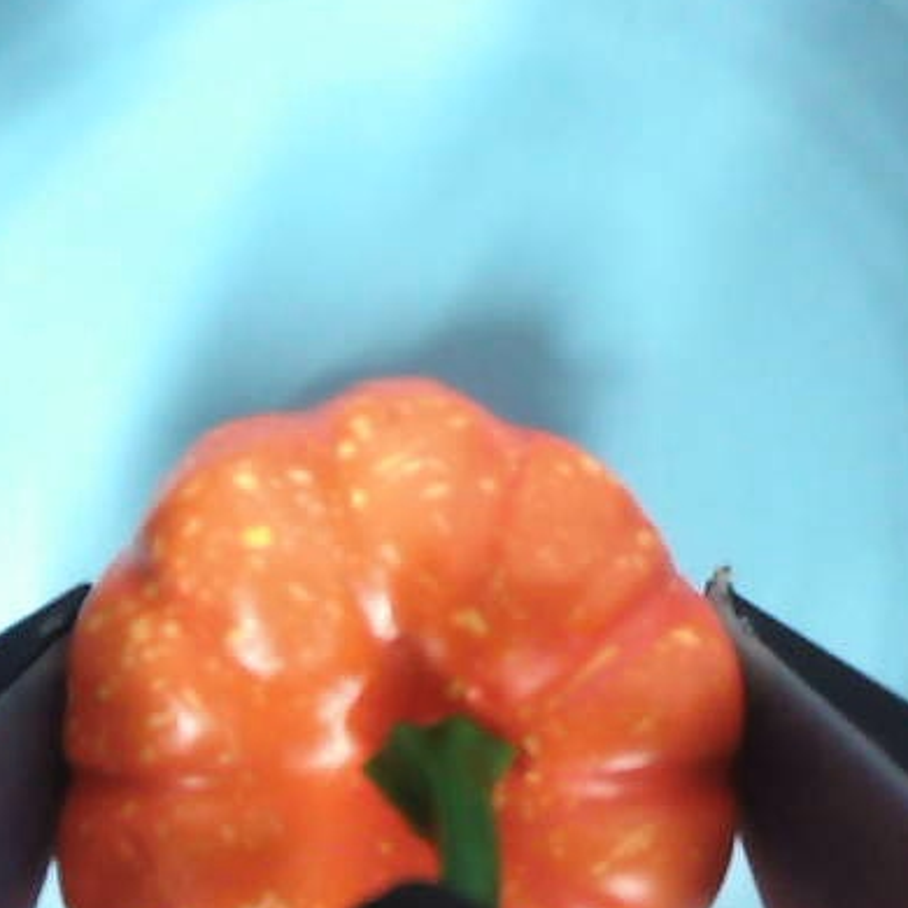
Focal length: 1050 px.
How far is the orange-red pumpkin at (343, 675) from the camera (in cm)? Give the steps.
Physical size ≈ 7.0 cm
Edge pixels: (71, 675), (741, 675)
Size in the image = 741 - 71 = 670 px
Depth = focal length × physical size / size in the image = 1050 × 7.0 / 670 = 11.0 cm
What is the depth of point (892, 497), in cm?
16.7
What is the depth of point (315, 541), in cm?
10.5
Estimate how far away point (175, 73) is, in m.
0.15
